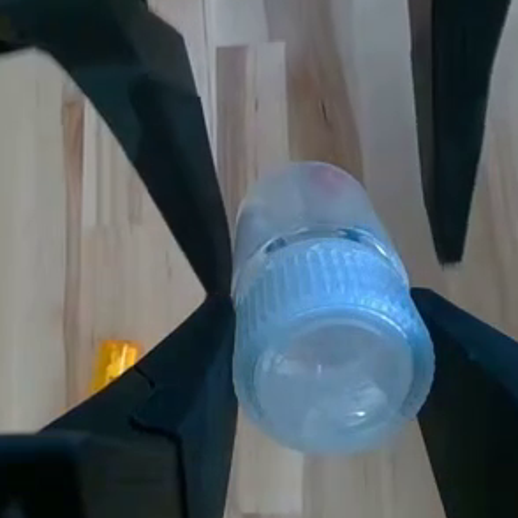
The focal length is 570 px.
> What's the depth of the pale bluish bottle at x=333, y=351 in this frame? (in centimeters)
8.6 cm
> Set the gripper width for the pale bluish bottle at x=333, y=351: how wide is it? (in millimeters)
28 mm
